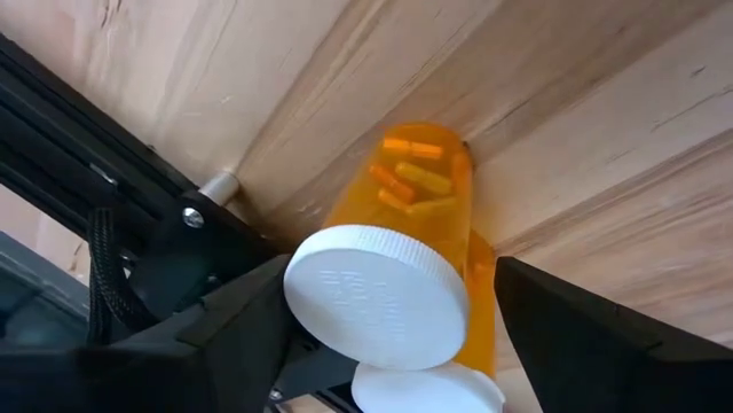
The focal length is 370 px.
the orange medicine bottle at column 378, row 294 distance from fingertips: 2.5 centimetres
